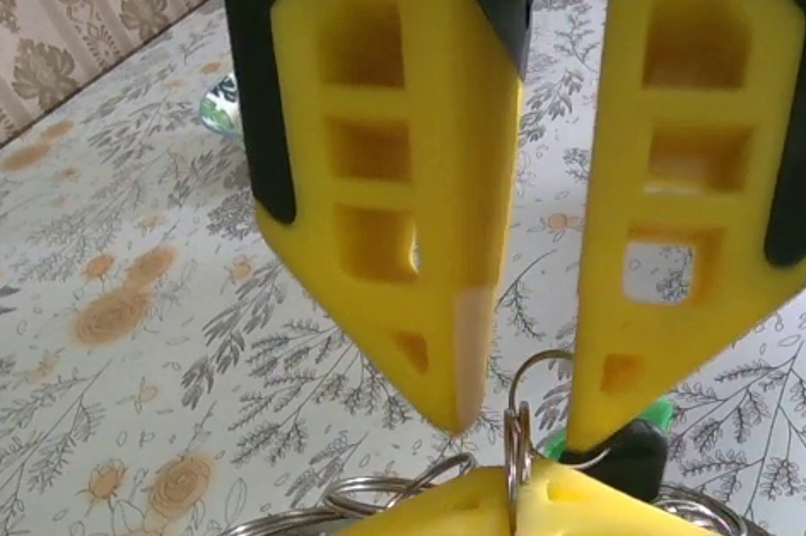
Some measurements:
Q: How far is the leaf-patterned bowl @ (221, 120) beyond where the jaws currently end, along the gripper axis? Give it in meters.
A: 0.377 m
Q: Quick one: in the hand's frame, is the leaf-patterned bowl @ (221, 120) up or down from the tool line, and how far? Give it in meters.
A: down by 0.044 m
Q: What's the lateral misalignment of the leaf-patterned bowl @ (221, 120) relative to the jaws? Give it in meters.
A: left by 0.196 m
